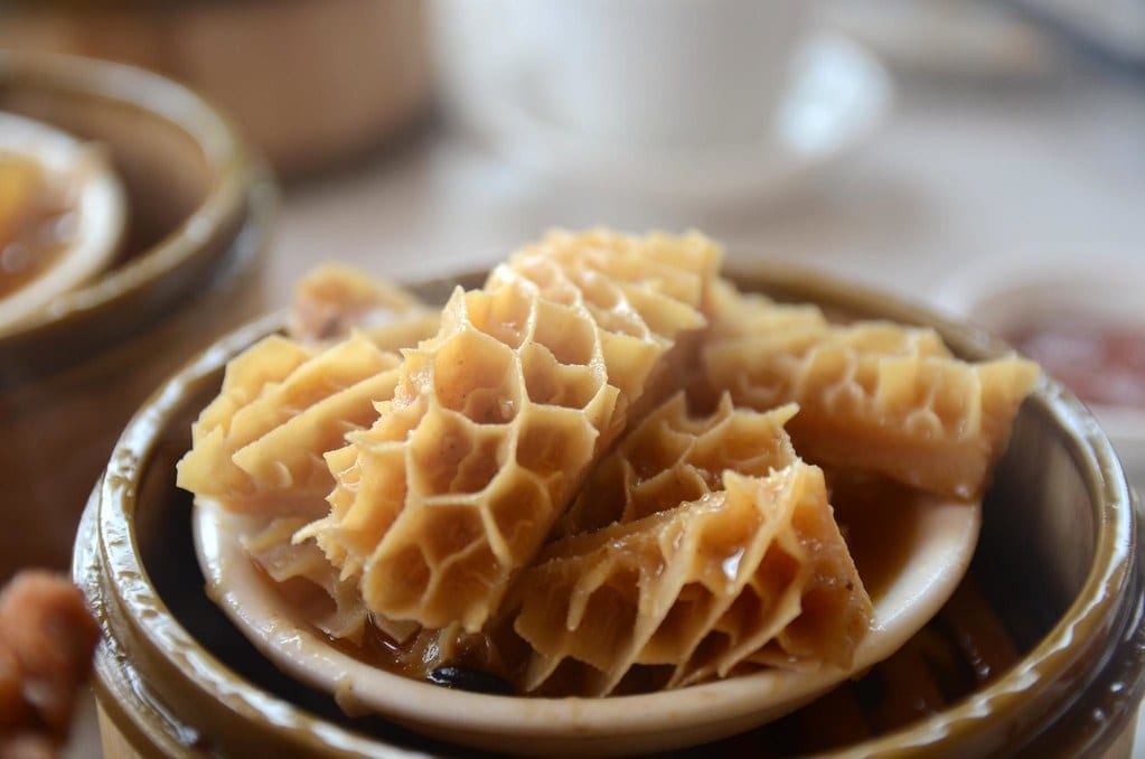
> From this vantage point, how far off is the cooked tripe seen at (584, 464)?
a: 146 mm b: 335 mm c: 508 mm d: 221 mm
d
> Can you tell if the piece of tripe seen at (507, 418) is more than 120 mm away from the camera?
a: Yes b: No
a
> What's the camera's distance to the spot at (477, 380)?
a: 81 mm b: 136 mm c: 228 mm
c
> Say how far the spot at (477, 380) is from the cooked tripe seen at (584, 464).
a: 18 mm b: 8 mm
a
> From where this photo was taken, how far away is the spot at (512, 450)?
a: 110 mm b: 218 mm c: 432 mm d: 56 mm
b
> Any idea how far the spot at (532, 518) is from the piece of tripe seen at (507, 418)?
13 mm
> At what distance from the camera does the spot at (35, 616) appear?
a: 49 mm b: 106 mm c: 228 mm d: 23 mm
c
